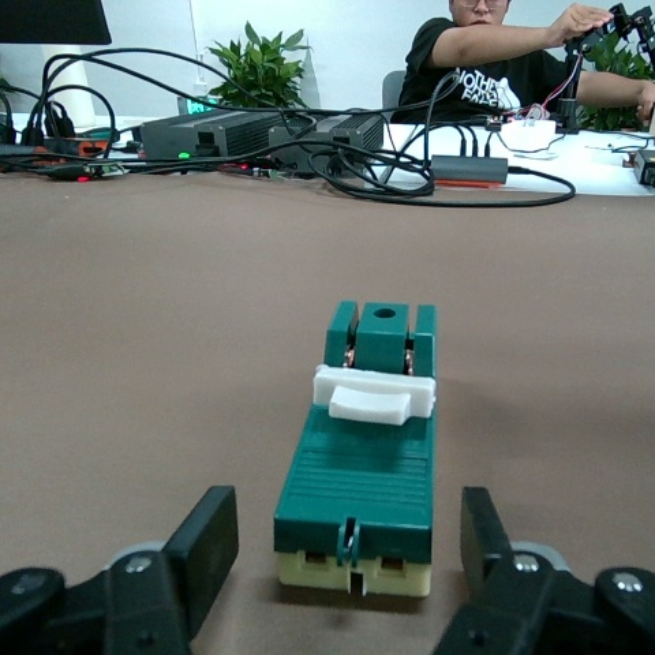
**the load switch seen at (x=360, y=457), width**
About 4.2 cm

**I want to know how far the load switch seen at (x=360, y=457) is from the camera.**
About 16.1 cm

